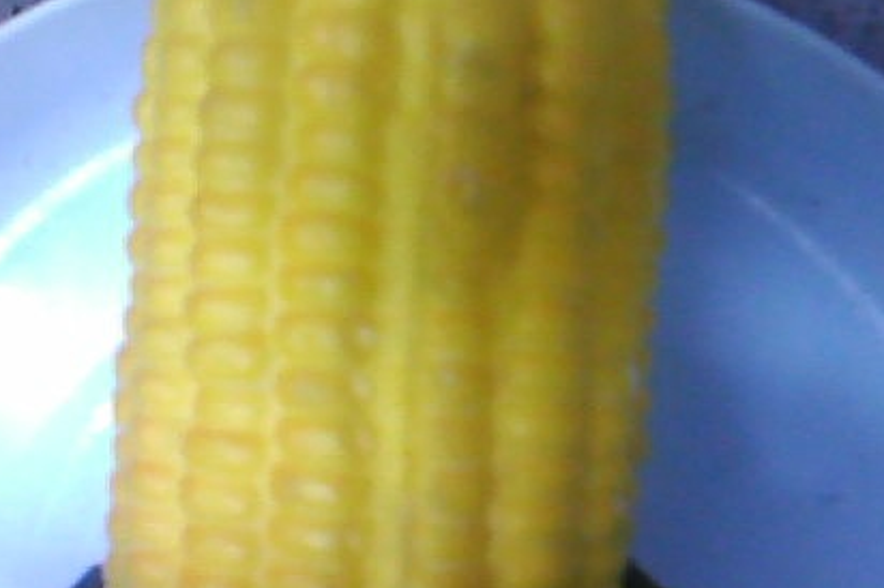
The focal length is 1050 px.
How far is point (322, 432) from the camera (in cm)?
8.6
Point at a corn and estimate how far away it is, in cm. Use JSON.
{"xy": [402, 106], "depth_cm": 8.6}
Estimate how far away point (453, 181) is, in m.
0.085
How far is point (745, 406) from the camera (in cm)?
13.4
